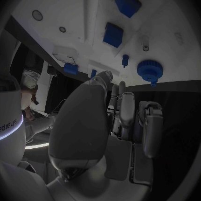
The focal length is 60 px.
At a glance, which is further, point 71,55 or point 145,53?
point 71,55

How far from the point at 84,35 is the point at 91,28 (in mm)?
16

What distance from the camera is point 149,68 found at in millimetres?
98

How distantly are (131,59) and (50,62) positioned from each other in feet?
1.332

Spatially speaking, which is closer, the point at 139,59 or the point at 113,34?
the point at 113,34

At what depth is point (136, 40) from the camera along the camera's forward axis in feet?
0.226

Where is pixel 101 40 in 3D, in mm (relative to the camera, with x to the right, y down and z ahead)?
(2, -77, 84)

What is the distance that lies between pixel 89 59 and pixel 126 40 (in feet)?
0.416

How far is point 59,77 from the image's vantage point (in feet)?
4.465

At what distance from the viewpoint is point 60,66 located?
0.324 metres

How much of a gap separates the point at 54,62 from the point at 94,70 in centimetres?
25.8

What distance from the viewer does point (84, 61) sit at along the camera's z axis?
18.7 centimetres

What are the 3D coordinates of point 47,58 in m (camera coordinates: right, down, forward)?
(-0.268, -0.168, 0.222)

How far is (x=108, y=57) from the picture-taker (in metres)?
0.135

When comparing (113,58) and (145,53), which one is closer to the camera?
(145,53)

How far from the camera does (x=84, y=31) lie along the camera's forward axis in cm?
7.1
